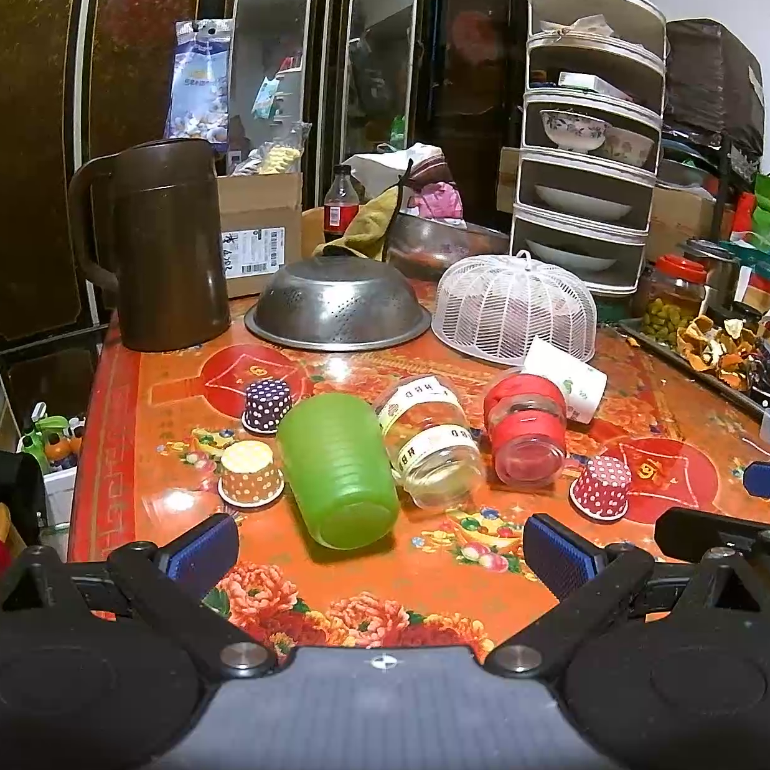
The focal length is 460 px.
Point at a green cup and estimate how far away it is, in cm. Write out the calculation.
Pixel: (336, 466)
Endpoints: (317, 395), (357, 547)
Apparent span = √((357 - 317)² + (547 - 395)²) = 157 px
Real span ≈ 9.9 cm
Distance from the camera = focal length · real span / apparent span = 460 · 9.9 / 157 = 29.0 cm
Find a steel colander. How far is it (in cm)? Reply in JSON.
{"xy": [329, 303], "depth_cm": 54.8}
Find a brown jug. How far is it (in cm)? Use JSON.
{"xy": [160, 188], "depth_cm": 44.1}
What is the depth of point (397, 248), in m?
0.767
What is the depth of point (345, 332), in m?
0.543
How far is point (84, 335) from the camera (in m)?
1.010
